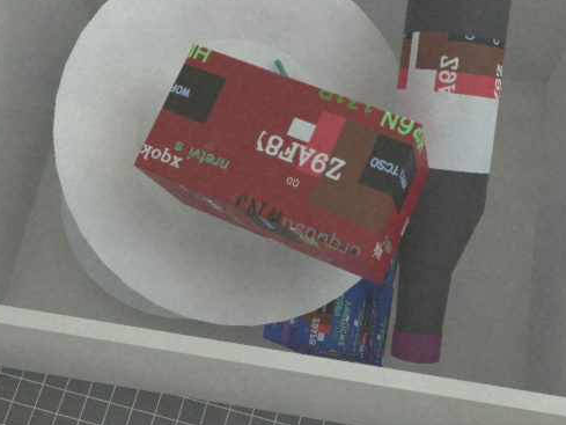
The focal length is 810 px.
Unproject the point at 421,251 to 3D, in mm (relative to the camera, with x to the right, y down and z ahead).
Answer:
(80, 23, 464)

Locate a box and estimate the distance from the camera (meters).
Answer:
(288, 161), 0.387 meters

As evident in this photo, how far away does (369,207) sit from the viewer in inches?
14.68

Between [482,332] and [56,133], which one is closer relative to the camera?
[56,133]

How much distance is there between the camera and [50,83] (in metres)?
0.63

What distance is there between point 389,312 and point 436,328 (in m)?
0.10

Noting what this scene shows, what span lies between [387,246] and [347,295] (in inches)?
3.58

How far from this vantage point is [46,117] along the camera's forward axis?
632mm

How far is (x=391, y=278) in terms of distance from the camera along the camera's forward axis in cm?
57.2

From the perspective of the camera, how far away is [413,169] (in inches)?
15.81

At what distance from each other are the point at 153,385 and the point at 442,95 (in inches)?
10.47

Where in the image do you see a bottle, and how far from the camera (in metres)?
(455,131), 0.446 metres

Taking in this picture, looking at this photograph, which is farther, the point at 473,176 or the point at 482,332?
the point at 482,332

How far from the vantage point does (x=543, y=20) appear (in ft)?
1.87

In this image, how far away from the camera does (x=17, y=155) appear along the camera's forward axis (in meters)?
0.59

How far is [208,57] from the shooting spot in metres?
0.41

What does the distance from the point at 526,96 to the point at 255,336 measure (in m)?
0.29

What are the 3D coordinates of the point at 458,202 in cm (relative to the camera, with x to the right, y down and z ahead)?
(9.9, -0.6, 45.1)
